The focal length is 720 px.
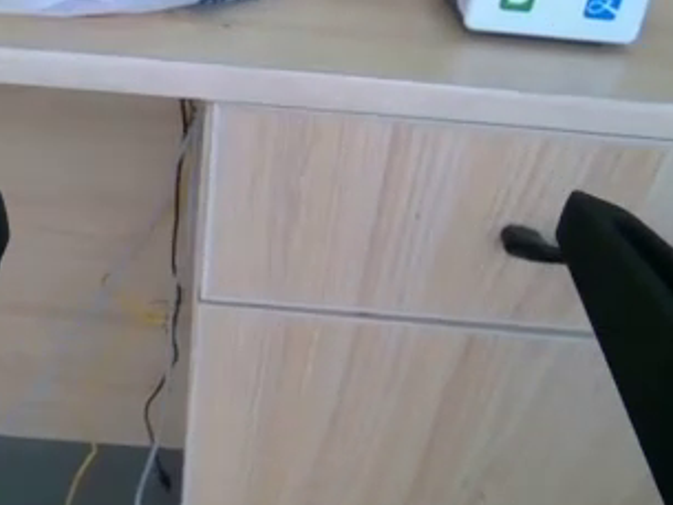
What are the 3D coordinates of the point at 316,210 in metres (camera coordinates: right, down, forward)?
(-0.012, -0.022, 0.403)

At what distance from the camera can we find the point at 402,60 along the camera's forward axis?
0.374m

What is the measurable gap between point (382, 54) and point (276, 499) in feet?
1.207

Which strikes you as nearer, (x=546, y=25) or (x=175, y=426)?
(x=546, y=25)

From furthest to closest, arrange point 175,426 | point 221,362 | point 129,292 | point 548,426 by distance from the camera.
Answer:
point 175,426 > point 129,292 > point 548,426 > point 221,362

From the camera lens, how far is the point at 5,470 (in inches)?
44.83

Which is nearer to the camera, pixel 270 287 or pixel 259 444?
pixel 270 287

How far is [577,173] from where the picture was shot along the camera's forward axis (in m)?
0.399

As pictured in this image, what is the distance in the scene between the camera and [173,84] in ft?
1.146

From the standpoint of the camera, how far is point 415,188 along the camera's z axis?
39.8 centimetres

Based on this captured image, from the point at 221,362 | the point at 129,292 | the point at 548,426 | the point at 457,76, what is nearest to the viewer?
the point at 457,76

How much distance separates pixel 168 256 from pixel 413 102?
67.5 cm

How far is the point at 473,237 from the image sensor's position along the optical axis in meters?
0.422

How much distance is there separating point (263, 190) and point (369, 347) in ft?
0.468

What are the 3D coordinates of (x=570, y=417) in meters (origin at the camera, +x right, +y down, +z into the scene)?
(0.162, 0.117, 0.537)

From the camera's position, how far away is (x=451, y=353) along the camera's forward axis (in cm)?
48.6

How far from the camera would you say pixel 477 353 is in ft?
1.598

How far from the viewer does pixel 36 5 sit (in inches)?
14.01

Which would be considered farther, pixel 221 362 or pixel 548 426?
pixel 548 426

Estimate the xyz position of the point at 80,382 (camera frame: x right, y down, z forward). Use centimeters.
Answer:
(-41.8, 21.5, 113.3)

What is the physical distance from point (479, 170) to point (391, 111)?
0.061 m

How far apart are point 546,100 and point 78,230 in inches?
28.99

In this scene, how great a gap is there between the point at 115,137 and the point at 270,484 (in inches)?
19.28
